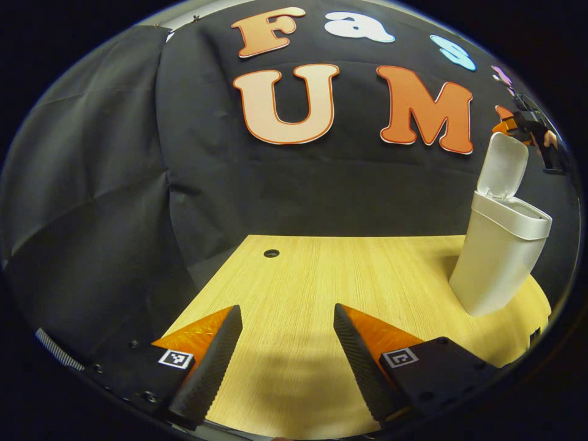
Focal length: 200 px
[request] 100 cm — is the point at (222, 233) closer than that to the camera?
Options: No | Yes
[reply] Yes
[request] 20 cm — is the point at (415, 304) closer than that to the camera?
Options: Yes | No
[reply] No
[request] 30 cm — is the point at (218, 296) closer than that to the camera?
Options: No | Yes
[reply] No
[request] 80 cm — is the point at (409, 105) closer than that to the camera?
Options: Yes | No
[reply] Yes
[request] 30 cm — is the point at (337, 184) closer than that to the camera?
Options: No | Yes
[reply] No
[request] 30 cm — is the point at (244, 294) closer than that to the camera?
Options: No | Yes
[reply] No
